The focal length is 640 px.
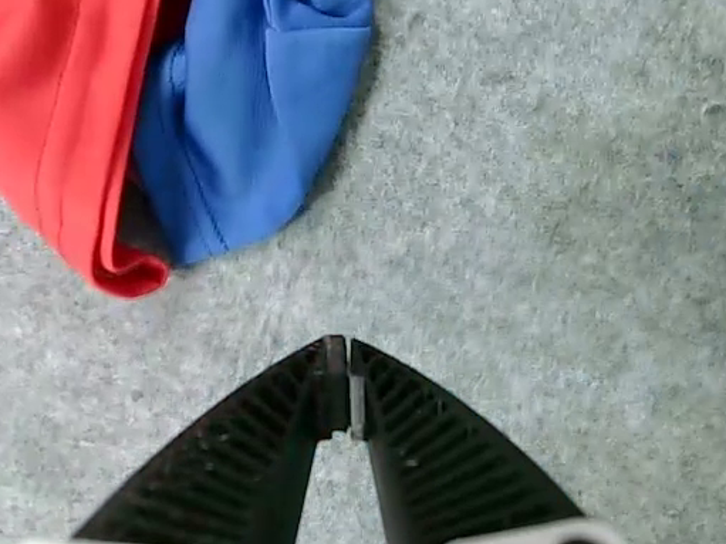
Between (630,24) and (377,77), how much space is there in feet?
0.285

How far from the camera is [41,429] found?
0.244 metres

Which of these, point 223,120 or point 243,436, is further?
point 223,120

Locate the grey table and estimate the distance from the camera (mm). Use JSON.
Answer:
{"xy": [574, 129], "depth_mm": 221}

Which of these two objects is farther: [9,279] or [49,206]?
[9,279]

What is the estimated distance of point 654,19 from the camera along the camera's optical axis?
0.214 meters

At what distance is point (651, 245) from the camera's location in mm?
226

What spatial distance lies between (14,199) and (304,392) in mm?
116

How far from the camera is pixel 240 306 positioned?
235mm

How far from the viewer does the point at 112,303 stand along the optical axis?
236mm

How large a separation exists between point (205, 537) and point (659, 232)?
195mm

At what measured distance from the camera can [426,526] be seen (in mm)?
83

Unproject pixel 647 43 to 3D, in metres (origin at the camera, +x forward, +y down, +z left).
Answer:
(0.216, -0.077, -0.096)

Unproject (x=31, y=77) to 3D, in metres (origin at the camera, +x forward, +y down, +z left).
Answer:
(0.172, -0.052, 0.088)

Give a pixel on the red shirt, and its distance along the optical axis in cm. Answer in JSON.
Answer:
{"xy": [50, 74], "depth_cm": 17.4}

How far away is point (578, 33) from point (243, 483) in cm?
18.9

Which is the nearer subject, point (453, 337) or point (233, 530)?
point (233, 530)

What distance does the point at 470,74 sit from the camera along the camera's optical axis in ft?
0.719

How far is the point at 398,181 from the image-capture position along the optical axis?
0.741 ft
